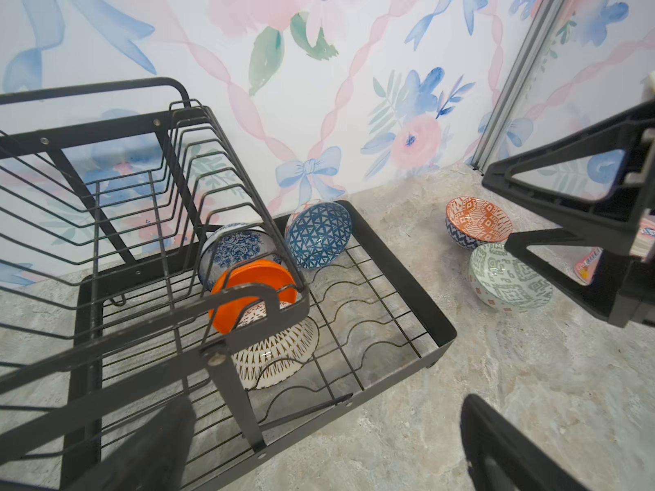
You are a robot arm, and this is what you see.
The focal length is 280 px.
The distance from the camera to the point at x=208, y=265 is 39.3 cm.
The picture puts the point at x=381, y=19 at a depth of 45.3 cm.
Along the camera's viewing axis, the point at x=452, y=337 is 33.9 cm out.
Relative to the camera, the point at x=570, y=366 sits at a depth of 38.8 cm.
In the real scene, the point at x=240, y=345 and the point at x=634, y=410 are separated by 51.8 cm, point to point.
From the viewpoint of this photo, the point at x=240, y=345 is 14.1 cm away.
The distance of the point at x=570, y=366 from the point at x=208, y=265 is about 53.5 cm.
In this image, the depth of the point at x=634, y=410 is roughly 35.4 cm.
